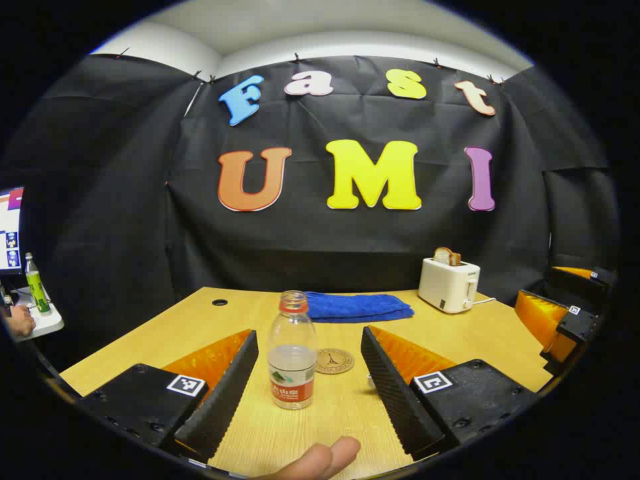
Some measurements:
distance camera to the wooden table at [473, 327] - 42.2 cm
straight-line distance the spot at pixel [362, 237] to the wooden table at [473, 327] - 49.3 cm
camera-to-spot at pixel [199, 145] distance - 74.4 cm
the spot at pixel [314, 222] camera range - 73.4 cm
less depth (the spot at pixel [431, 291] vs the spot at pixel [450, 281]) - The spot at pixel [450, 281]
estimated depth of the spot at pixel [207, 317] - 48.7 cm
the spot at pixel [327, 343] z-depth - 41.3 cm
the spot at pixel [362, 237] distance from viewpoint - 72.7 cm
